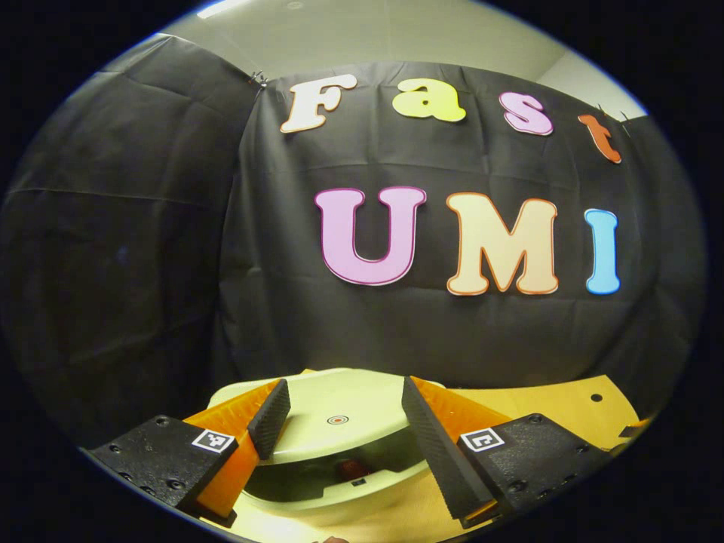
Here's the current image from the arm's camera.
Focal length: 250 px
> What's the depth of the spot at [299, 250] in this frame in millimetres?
676 mm.
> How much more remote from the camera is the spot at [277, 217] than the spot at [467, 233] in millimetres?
120 mm.
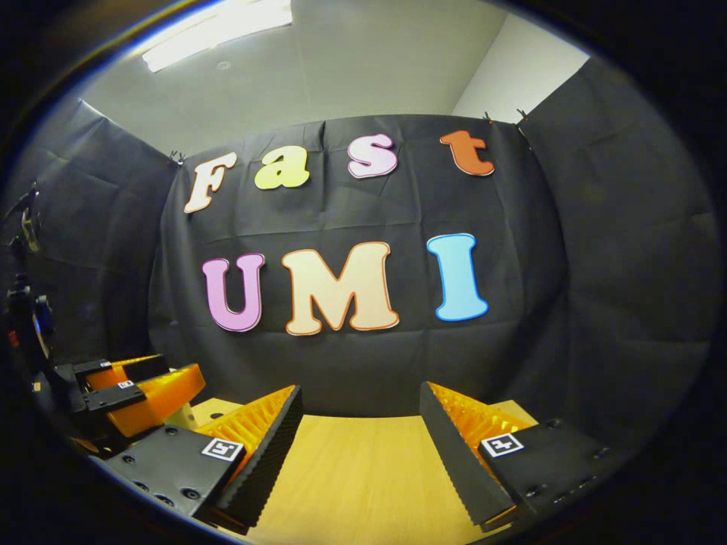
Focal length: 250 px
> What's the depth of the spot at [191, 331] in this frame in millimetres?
747 mm.
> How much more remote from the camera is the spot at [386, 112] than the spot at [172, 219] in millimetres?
231 mm.
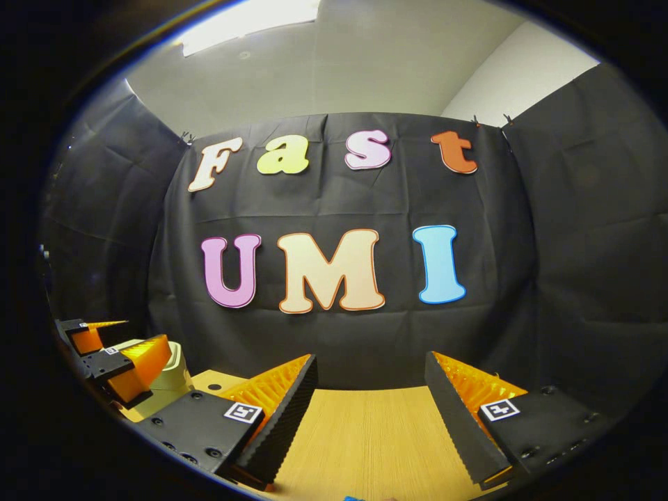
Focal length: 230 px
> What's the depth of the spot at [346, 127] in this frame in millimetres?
925 mm.
